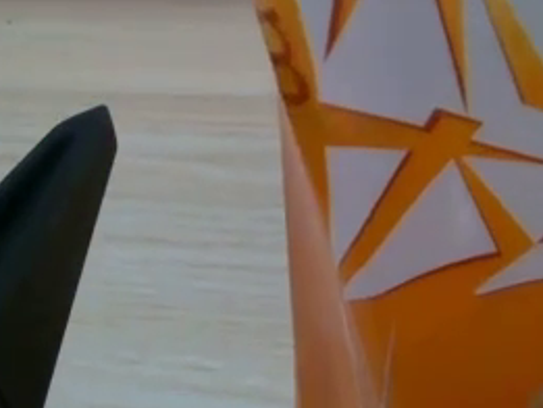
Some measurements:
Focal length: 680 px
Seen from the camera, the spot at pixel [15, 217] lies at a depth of 9.8 centimeters.
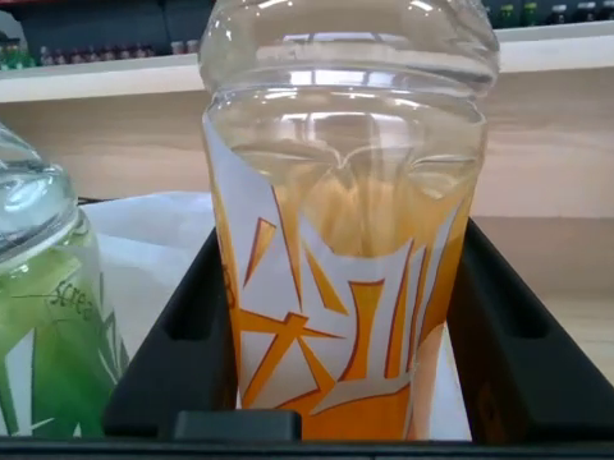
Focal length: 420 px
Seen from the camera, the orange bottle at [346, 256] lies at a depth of 7.4 centimeters.
